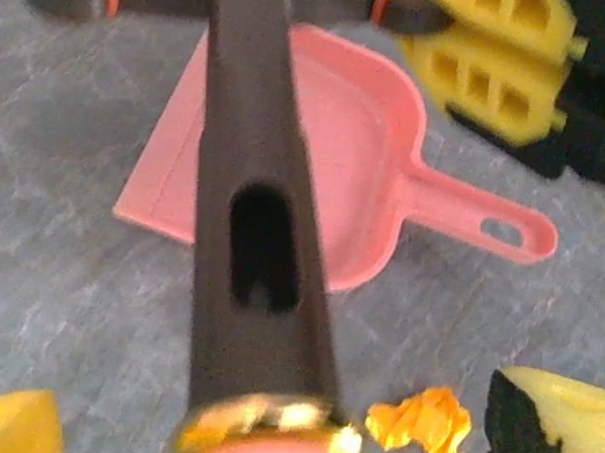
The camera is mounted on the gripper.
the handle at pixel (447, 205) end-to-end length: 3.0 in
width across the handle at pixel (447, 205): 1.1 in
